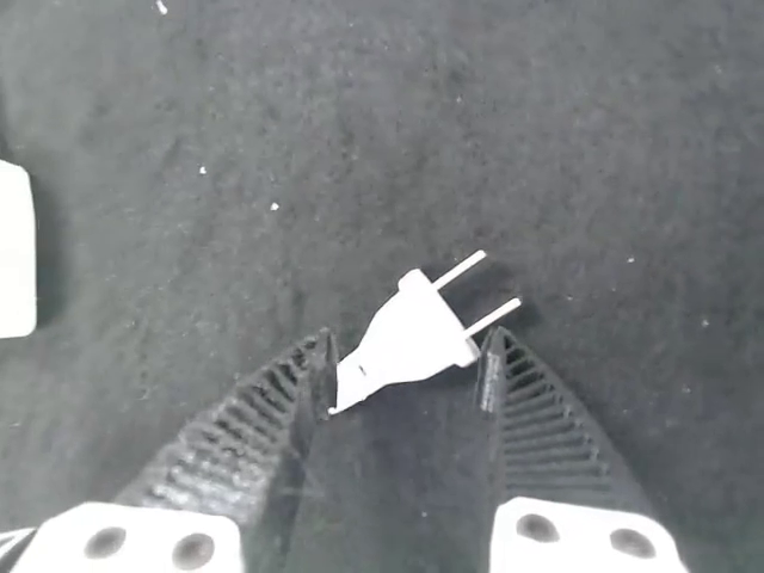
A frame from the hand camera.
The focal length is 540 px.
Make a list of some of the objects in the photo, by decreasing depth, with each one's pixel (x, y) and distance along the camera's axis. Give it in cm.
- white plastic object: [416, 336]; 12.5 cm
- white plastic object: [529, 535]; 7.6 cm
- white plastic object: [90, 537]; 7.2 cm

